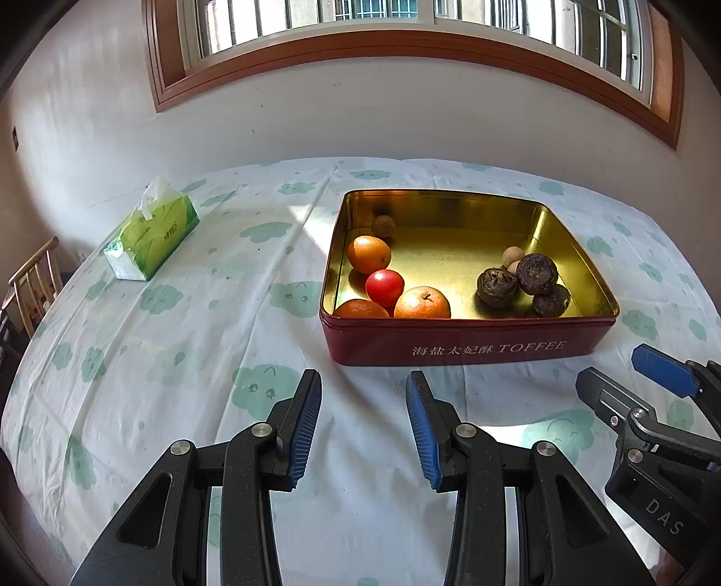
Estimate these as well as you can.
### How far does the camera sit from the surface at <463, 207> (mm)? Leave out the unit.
286

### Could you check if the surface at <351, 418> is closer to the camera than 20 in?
yep

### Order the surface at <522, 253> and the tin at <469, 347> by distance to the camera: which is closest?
tin at <469, 347>

